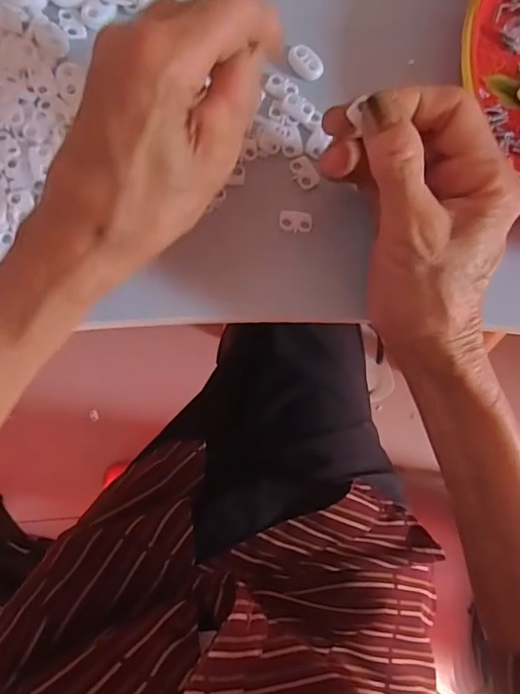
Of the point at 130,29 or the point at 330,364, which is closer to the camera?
the point at 130,29

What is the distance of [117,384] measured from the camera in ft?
3.139

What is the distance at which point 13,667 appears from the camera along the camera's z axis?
0.321 metres

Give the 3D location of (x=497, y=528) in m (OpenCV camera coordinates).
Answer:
(0.118, 0.090, 0.258)

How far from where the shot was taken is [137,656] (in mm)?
291

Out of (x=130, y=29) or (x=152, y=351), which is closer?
(x=130, y=29)

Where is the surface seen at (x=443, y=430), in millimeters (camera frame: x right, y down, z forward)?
(91, 41, 258)

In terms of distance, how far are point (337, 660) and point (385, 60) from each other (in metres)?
0.391

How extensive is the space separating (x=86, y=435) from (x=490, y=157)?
879 mm

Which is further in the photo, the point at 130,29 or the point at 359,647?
the point at 359,647

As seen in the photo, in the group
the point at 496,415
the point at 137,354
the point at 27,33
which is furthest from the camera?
the point at 137,354

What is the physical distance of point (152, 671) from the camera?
285mm

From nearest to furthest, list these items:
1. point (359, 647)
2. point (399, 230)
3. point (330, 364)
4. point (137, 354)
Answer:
point (399, 230), point (359, 647), point (330, 364), point (137, 354)

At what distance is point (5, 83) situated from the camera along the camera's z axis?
0.270 meters

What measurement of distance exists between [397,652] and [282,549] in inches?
4.40

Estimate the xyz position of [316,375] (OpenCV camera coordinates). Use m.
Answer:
(0.046, 0.023, 0.423)

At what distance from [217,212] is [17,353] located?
0.128 m

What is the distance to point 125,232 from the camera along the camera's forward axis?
0.629 feet

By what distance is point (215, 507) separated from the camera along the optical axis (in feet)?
1.292

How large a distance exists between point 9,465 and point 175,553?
26.47 inches

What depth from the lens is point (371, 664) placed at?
36.9 centimetres

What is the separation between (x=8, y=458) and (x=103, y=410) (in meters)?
0.175

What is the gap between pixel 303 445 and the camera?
407mm
